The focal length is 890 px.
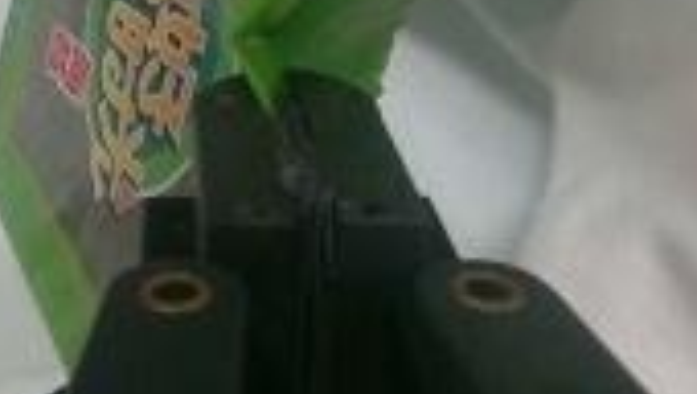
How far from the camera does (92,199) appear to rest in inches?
6.45

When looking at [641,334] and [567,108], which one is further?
[567,108]

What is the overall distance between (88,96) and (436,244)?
9.9cm

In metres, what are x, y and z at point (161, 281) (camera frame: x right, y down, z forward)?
(-0.015, 0.007, 0.073)

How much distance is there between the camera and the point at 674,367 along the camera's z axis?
0.18 metres

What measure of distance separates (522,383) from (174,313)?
0.03m

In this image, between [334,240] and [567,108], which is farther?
[567,108]

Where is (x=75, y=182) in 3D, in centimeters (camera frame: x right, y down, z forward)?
(-5.3, -0.3, 16.8)

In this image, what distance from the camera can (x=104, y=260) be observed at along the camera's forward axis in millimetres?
159

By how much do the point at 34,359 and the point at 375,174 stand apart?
0.14 m

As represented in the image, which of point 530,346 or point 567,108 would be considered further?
point 567,108

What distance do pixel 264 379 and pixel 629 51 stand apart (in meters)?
0.15

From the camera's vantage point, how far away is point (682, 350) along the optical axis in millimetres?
179

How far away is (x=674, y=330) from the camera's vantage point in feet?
0.59

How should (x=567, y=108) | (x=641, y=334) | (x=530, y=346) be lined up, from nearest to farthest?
(x=530, y=346) < (x=641, y=334) < (x=567, y=108)

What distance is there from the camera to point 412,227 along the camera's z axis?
8.1 cm

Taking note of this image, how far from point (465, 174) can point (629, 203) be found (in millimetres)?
48

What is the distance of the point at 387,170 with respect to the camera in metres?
0.09

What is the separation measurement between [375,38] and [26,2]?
0.10 meters

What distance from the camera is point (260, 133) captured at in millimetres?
95

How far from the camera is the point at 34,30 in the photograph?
0.18 metres

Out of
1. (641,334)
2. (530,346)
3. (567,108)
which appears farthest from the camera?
(567,108)

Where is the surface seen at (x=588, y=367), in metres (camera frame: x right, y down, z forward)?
(0.016, 0.012, 0.068)
